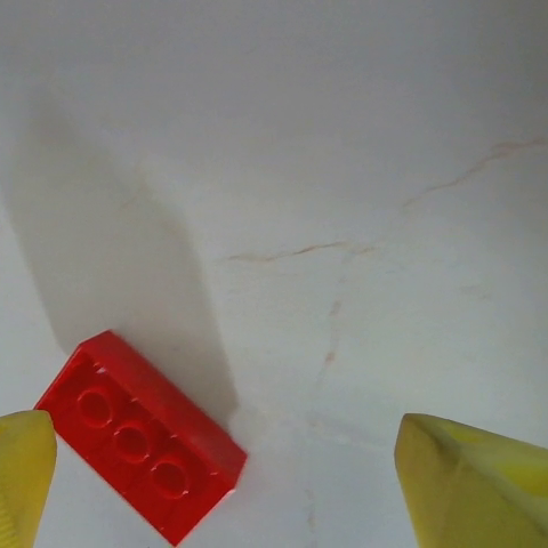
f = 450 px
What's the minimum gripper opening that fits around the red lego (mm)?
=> 36 mm
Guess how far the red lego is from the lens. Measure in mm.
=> 139 mm
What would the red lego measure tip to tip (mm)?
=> 62 mm
